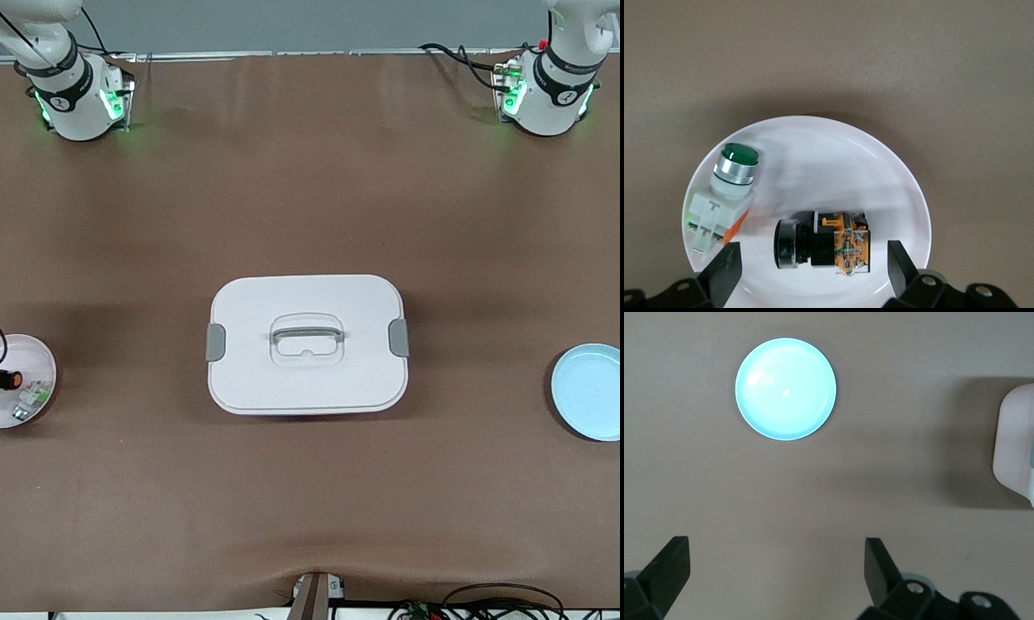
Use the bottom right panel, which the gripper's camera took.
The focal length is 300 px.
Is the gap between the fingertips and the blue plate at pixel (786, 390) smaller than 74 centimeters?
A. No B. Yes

B.

